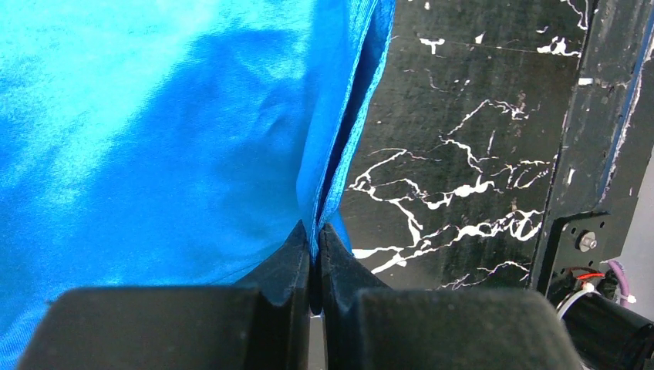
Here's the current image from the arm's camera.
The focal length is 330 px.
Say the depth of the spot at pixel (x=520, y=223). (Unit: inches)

About 10.4in.

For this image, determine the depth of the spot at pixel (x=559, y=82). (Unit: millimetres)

About 237mm.

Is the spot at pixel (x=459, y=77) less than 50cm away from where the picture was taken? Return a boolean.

True

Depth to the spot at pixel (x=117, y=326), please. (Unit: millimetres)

About 31mm.

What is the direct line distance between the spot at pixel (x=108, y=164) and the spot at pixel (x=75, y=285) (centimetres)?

About 6.2cm.

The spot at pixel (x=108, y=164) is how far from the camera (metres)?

About 0.148m.

